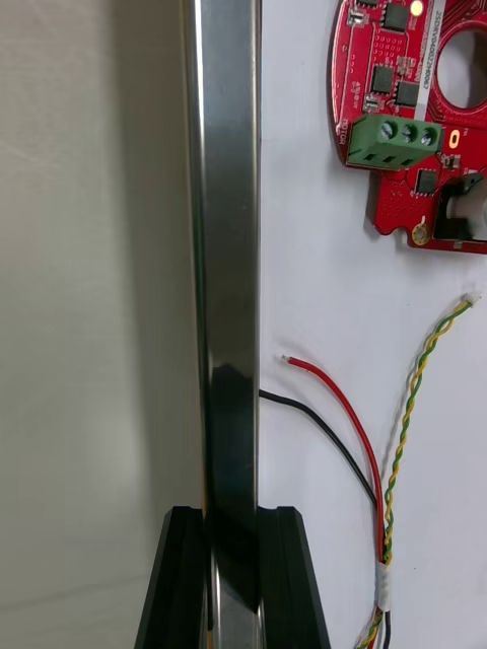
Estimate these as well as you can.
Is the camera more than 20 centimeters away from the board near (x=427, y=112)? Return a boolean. False
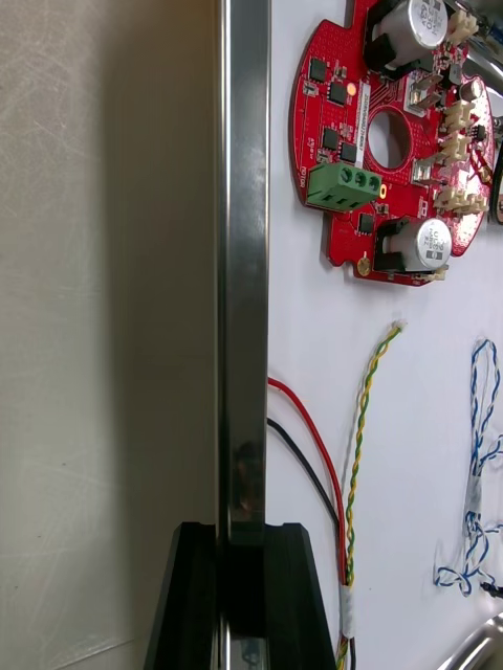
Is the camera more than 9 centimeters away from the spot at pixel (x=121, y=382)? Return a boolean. True
